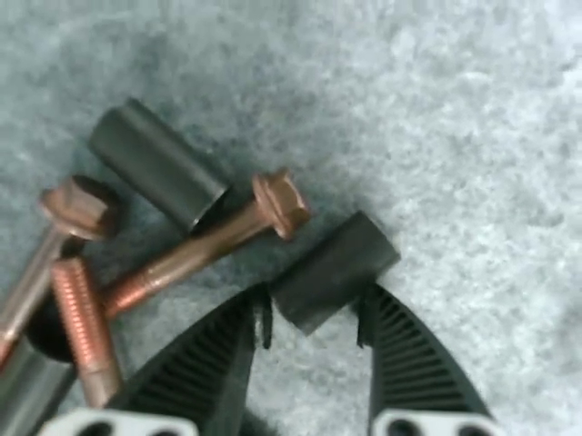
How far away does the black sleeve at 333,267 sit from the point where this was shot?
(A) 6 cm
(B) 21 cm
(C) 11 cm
C
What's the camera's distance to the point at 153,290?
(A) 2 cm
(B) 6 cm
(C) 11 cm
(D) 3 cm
C
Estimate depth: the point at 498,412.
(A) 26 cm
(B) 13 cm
B
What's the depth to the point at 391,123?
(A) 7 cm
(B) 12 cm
B
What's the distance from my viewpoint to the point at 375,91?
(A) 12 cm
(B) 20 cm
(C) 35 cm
A
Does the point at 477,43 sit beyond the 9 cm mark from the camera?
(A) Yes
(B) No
A
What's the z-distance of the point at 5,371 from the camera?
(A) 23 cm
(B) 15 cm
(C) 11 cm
C
